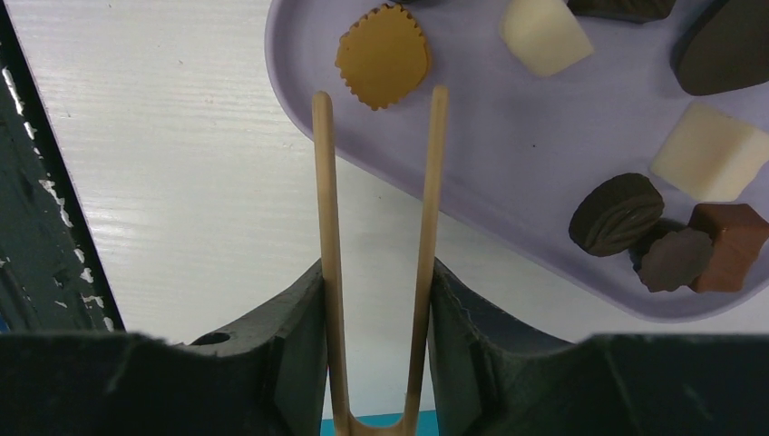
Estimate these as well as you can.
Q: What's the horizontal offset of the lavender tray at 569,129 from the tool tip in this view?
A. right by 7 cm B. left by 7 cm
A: A
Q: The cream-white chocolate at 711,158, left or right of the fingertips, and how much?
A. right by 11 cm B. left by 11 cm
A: A
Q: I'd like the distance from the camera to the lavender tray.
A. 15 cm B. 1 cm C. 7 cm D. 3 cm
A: A
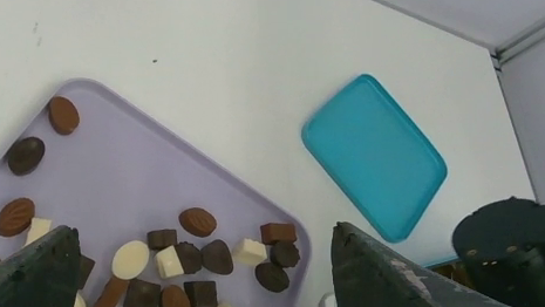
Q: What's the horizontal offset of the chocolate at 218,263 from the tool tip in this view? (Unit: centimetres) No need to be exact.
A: right by 1 cm
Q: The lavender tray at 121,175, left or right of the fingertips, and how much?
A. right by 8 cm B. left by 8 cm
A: B
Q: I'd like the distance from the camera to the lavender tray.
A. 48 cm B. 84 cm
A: A
